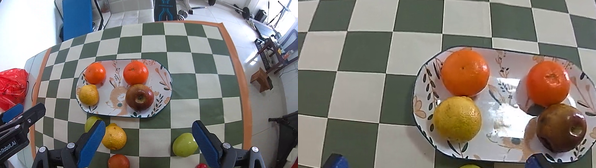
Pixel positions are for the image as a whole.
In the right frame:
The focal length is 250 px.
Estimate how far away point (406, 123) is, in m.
0.336
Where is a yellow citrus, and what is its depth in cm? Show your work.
Position in the image: (457, 118)
Opposite edges: (440, 136), (474, 102)
Size in pixels = √((474 - 440)² + (136 - 102)²) = 48 px
Actual size ≈ 5.5 cm
Depth = focal length × actual size / size in pixels = 250 × 5.5 / 48 = 28.6 cm
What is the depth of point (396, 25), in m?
0.396
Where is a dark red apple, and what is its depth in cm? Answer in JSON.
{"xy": [562, 128], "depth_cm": 26.9}
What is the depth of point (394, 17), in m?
0.402
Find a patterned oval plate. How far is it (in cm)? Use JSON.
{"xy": [589, 90], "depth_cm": 32.7}
